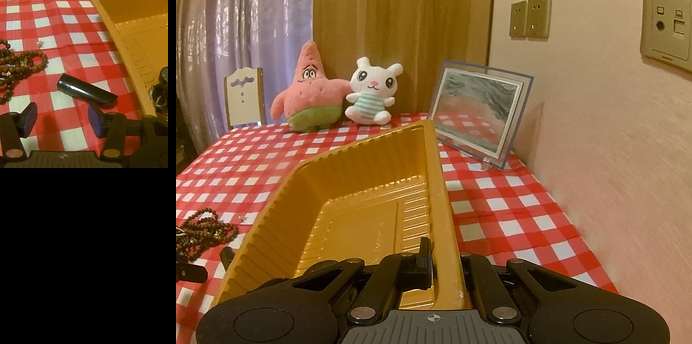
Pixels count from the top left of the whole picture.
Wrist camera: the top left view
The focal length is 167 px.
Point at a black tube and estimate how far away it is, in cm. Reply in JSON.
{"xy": [85, 90], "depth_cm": 19.6}
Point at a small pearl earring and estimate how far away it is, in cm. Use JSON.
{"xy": [39, 43], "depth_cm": 25.9}
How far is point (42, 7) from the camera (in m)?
0.33
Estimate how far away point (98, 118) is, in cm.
10.1
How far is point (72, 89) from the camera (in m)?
0.20
